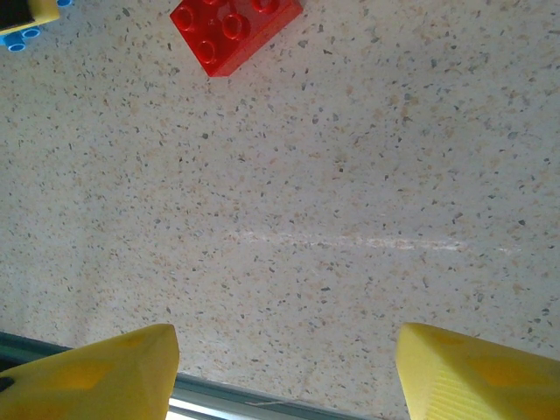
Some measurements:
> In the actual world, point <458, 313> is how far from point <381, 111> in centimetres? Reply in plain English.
Estimated: 11.2 cm.
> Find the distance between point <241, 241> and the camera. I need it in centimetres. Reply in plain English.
I'd estimate 20.7 cm.
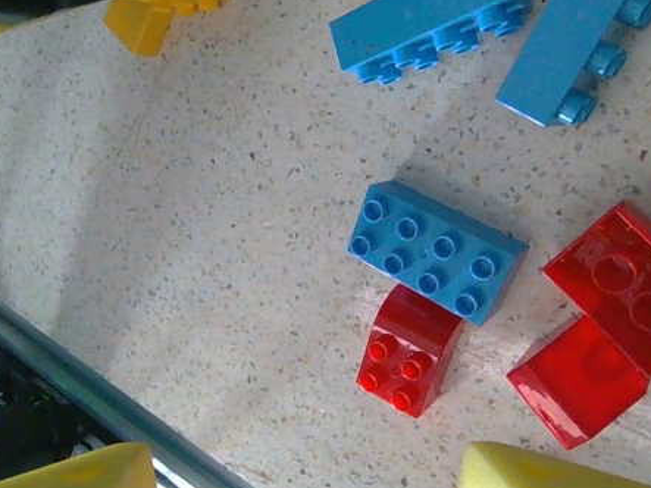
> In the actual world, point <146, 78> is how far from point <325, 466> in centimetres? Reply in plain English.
Estimated: 23.5 cm.
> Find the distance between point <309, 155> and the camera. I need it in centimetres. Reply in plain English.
I'd estimate 27.1 cm.
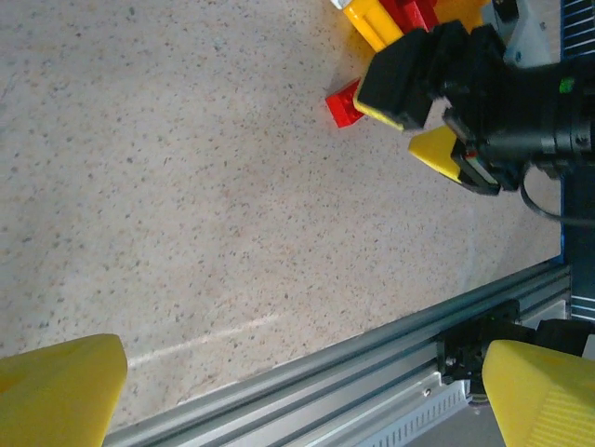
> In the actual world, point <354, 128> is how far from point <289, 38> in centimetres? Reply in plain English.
Estimated: 10.8 cm.
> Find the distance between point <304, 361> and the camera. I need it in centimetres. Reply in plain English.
I'd estimate 35.6 cm.
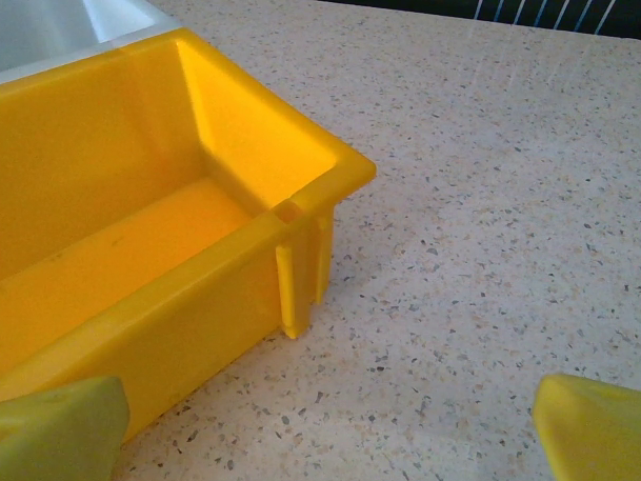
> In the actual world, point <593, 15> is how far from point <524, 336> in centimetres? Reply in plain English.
Estimated: 34.7 cm.
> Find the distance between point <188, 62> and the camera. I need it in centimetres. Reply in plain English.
I'd estimate 17.5 cm.
